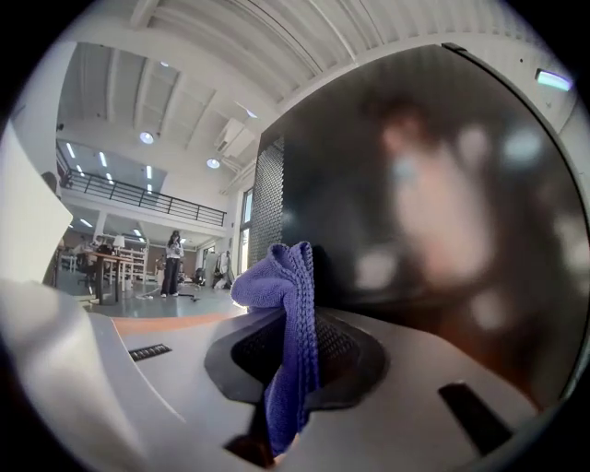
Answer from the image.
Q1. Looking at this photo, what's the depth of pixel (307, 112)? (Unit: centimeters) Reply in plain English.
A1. In this image, the depth of pixel (307, 112) is roughly 15 cm.

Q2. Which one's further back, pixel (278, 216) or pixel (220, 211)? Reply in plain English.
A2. Of the pair pixel (278, 216) and pixel (220, 211), the one farther out is pixel (220, 211).

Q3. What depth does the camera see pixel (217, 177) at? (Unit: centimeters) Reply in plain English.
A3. The distance between the lens and pixel (217, 177) is 601 cm.

